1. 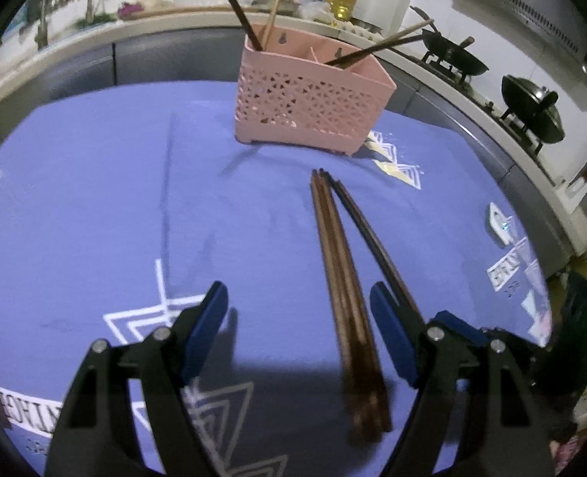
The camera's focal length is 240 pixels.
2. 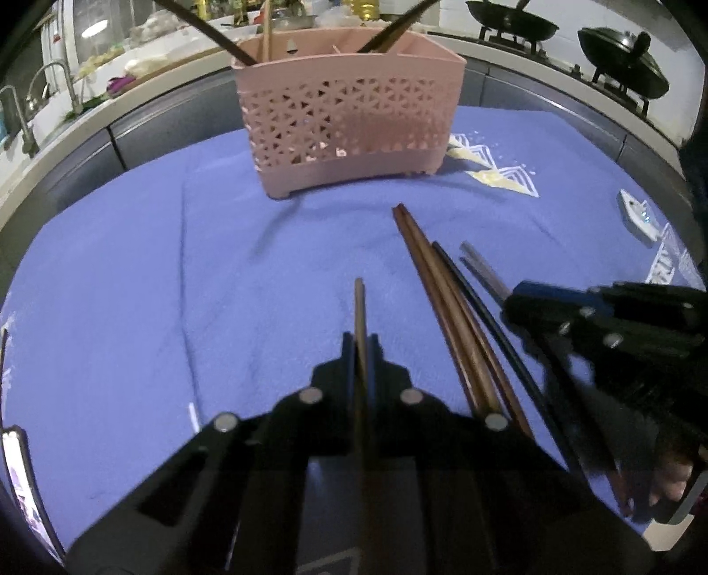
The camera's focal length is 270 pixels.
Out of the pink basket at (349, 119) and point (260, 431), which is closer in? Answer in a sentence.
From the camera's viewpoint, the closer of the pink basket at (349, 119) and point (260, 431) is point (260, 431).

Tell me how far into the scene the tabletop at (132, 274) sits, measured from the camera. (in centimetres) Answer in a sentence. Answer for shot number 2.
The distance between the camera and the tabletop at (132, 274) comes out to 15.1 centimetres.

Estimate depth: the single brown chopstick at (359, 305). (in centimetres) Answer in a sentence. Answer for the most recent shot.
The estimated depth of the single brown chopstick at (359, 305) from the camera is 13.9 centimetres.

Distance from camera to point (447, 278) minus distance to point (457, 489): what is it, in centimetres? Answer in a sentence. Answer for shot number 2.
The camera's distance to point (447, 278) is greater than its distance to point (457, 489) by 10.5 centimetres.

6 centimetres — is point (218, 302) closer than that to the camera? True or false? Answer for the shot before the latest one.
False

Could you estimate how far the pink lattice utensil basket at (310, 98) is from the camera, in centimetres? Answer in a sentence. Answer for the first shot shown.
From the lens, the pink lattice utensil basket at (310, 98) is about 20.0 centimetres away.

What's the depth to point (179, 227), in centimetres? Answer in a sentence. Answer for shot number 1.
From the look of it, point (179, 227) is 16.5 centimetres from the camera.

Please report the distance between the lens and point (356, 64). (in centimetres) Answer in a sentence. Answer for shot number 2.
The range from the camera to point (356, 64) is 12.7 centimetres.

